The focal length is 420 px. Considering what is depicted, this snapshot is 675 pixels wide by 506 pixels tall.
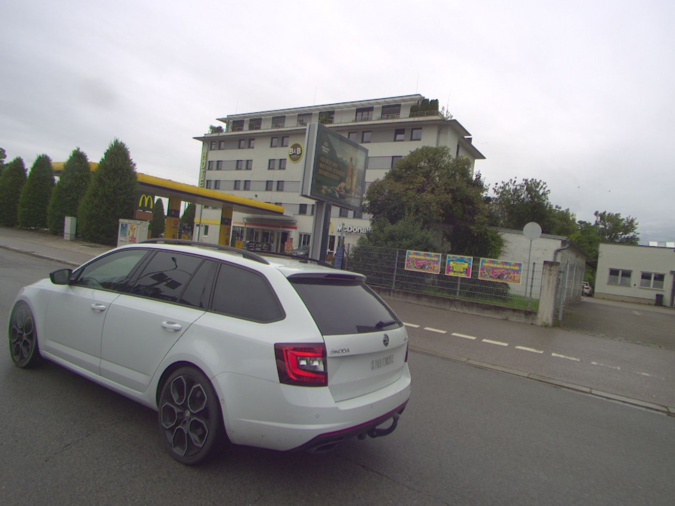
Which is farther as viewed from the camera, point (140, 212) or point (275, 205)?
point (275, 205)

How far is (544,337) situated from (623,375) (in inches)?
102

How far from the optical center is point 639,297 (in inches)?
1468

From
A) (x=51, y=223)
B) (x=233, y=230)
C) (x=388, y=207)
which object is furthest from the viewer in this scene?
(x=233, y=230)

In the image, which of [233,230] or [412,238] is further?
[233,230]

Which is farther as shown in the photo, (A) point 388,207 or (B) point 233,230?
(B) point 233,230

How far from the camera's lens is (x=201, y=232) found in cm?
6232

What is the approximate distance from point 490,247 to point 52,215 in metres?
27.9

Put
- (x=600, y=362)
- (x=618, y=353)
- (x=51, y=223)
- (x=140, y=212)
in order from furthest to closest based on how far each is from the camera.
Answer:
(x=51, y=223) → (x=140, y=212) → (x=618, y=353) → (x=600, y=362)

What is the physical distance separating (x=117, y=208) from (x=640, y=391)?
26822 millimetres

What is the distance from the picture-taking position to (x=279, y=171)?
54.0 m

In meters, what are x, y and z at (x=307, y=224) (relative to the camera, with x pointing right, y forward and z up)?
(-3.55, 50.84, 3.28)

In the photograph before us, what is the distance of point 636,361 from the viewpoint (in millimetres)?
8141

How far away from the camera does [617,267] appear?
3843cm

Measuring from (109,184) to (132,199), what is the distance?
56.7 inches

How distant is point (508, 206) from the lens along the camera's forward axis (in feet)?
117

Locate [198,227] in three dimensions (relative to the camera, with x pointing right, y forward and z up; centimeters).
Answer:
(-2033, 6286, 363)

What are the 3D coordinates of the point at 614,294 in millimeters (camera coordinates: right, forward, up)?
(26597, 38435, -3800)

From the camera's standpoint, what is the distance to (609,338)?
10.0m

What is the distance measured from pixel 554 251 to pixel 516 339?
8.43 metres

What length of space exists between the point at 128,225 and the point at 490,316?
61.3ft

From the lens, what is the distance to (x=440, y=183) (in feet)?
54.1

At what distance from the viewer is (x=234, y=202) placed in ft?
143
